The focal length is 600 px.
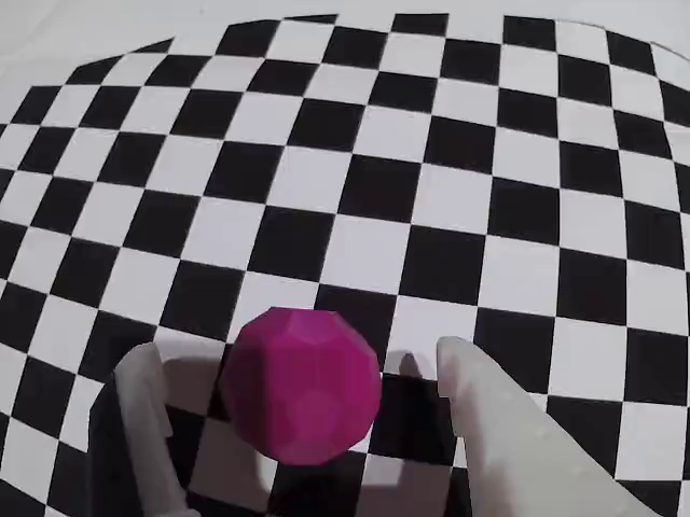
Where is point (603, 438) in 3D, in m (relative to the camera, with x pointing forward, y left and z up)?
(0.128, -0.052, -0.045)

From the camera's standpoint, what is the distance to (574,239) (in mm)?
153

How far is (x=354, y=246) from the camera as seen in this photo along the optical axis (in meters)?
0.153

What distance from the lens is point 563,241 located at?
0.153 metres

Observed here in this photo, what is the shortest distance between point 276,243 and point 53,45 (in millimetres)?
154

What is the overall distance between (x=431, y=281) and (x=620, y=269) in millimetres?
52

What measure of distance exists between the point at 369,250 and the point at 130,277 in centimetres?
6.7

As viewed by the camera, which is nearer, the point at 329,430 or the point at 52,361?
the point at 329,430

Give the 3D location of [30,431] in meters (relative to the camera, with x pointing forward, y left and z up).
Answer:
(0.127, 0.099, -0.049)

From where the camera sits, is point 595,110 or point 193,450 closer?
point 193,450

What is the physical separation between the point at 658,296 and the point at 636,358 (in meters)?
0.020

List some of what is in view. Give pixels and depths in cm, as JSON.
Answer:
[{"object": "pink ball", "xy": [304, 385], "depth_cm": 10.6}]

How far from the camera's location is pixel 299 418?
10.6 centimetres

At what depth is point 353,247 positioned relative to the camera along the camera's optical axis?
15.3cm

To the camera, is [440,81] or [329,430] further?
[440,81]

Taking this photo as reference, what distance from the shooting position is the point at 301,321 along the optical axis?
0.374 feet

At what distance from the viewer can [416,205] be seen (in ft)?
0.521

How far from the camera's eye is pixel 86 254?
0.154 meters
